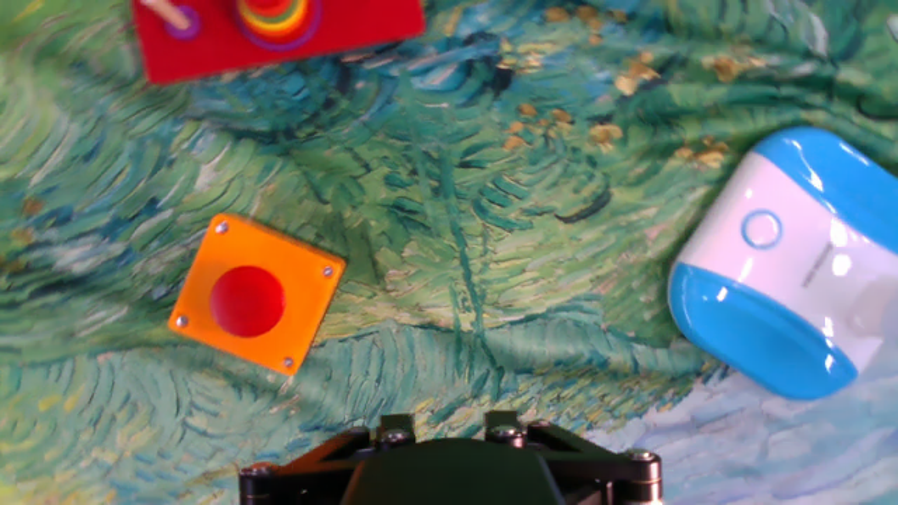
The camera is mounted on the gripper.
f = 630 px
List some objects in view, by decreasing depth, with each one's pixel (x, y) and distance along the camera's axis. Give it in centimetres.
1. blue and white device: [789, 278], 42.6 cm
2. red toy board: [220, 45], 40.2 cm
3. orange square button box: [256, 293], 34.8 cm

